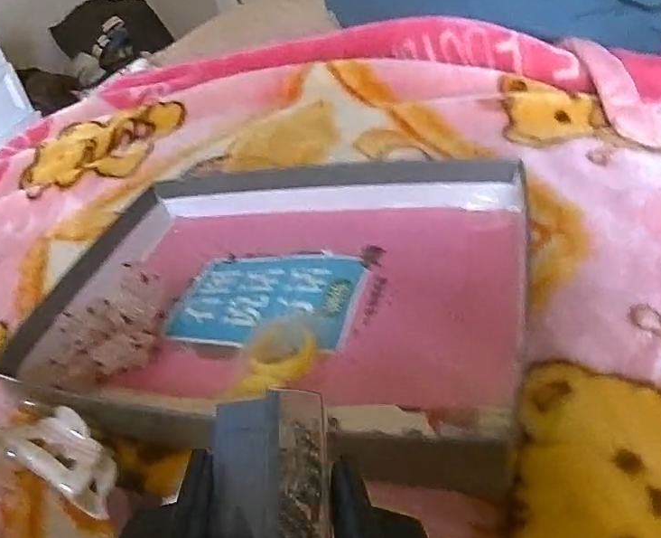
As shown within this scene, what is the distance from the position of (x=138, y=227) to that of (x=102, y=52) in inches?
75.38

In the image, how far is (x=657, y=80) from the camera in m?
0.425

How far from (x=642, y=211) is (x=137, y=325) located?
1.088ft

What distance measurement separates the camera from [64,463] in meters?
0.245

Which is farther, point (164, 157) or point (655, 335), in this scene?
point (164, 157)

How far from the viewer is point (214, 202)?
17.88 inches

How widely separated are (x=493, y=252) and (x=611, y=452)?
15.8cm

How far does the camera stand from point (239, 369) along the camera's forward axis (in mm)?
303

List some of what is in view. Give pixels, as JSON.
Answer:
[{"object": "small clear earring packet", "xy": [274, 494]}]

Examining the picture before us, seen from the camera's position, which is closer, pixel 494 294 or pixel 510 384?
pixel 510 384

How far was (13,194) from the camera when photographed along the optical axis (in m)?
0.588

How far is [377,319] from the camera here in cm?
31.4

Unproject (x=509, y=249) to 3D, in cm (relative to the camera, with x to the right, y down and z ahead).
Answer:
(11.5, -1.4, 34.2)

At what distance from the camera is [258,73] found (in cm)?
65.5

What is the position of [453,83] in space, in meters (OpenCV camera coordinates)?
(0.125, -0.186, 0.524)

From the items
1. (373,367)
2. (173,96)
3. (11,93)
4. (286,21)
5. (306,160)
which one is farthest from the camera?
(11,93)

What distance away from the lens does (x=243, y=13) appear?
1350mm

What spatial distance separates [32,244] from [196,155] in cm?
19.6
